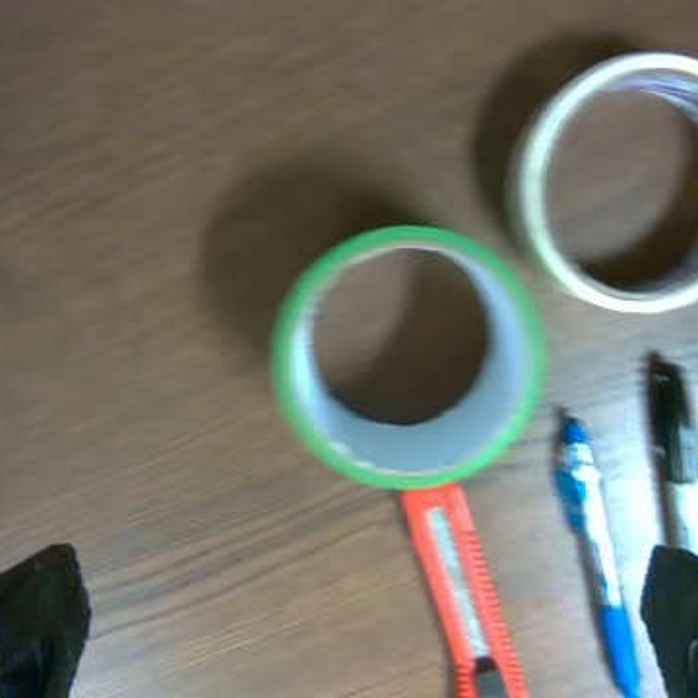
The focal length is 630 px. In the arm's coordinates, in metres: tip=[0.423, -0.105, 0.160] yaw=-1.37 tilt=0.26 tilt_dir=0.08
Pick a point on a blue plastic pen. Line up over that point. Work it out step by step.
Blue plastic pen: pixel (576, 468)
Where the gripper would land: (360, 360)
Gap right in the picture ≈ 0.091 m
Gap up in the picture ≈ -0.045 m
Picture right, in the arm's axes = (cos(yaw), sin(yaw)) = (cos(-1.37), sin(-1.37)) = (0.199, -0.980)
Picture up, in the arm's axes = (-sin(yaw), cos(yaw)) = (0.980, 0.199)
Move = gap right × picture right + gap up × picture up = 0.091 × (0.199, -0.980) + (-0.045) × (0.980, 0.199) = (-0.026, -0.098) m
Goal = tip + move = (0.423, -0.105) + (-0.026, -0.098) = (0.397, -0.203) m
Length of the move = √((-0.026)² + (-0.098)²) = 0.101 m
Lined up to begin with (within 0.02 m)? 0.101 ≥ 0.02, so no
